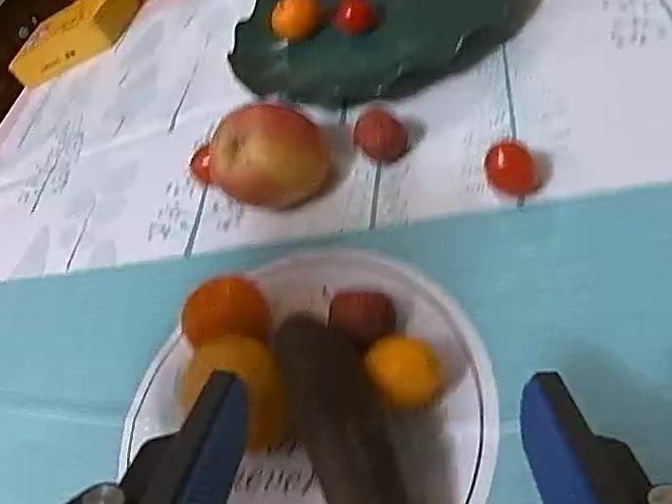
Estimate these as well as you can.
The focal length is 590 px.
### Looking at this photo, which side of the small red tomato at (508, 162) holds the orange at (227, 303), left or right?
Left

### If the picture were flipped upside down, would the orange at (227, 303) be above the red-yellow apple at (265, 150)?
Yes

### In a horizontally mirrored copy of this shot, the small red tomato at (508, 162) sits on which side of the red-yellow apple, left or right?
Left

